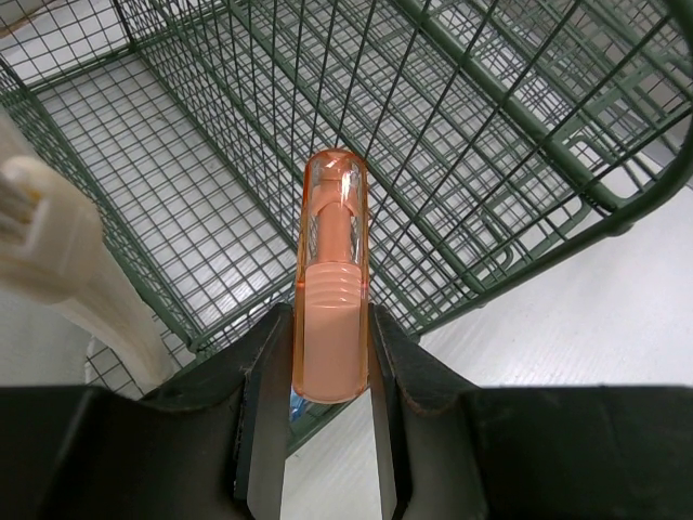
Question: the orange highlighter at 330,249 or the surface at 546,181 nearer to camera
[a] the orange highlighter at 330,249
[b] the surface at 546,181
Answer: a

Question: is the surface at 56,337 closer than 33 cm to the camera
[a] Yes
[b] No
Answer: a

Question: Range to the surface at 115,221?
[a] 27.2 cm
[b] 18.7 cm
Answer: a

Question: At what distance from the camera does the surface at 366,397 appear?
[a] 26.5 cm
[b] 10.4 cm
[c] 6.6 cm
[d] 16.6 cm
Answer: a

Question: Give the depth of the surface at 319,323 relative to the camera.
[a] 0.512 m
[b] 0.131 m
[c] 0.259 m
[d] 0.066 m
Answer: b

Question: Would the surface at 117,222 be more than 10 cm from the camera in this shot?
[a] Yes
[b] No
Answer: a

